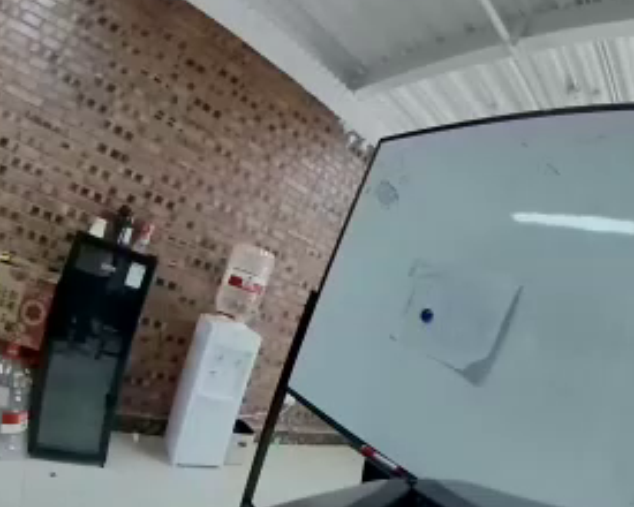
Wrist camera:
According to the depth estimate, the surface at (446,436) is 1.9 feet from the camera.
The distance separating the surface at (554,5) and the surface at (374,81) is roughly 3.7 feet.
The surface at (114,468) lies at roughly 4.9 feet from the camera.
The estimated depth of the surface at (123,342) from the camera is 4.9 feet.
